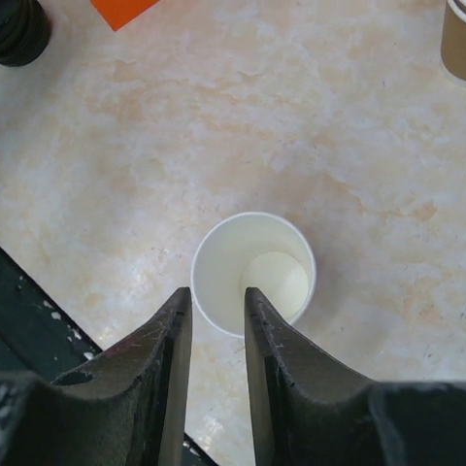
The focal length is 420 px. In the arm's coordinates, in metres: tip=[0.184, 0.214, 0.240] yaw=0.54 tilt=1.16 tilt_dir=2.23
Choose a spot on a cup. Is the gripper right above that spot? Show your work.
Cup: pixel (253, 254)
Going straight down, the gripper lands at: (297, 329)
Error right in the picture ≈ -0.034 m
Error up in the picture ≈ 0.064 m
Picture right, in the arm's axes = (cos(yaw), sin(yaw)) = (cos(0.54), sin(0.54)) = (0.858, 0.514)
Picture up, in the arm's axes = (-sin(yaw), cos(yaw)) = (-0.514, 0.858)
Move = error right · picture right + error up · picture up = -0.034 · (0.858, 0.514) + 0.064 · (-0.514, 0.858) = (-0.062, 0.037) m
New position = tip + move = (0.184, 0.214) + (-0.062, 0.037) = (0.122, 0.251) m
Distance to move = √((-0.062)² + 0.037²) = 0.072 m
Lined up (within 0.02 m)? 0.072 ≥ 0.02, so no
